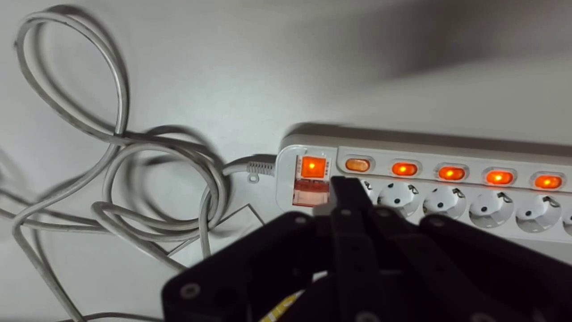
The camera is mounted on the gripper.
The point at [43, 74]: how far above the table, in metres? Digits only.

0.000

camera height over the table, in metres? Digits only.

0.321

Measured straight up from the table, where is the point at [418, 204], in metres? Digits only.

0.041

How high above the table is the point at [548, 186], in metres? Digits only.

0.041

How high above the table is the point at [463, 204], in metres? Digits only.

0.040

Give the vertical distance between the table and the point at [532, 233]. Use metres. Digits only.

0.043

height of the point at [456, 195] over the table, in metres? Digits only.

0.031

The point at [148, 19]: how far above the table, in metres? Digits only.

0.000

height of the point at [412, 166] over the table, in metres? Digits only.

0.039

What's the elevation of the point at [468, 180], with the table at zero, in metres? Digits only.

0.041

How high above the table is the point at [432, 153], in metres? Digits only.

0.036

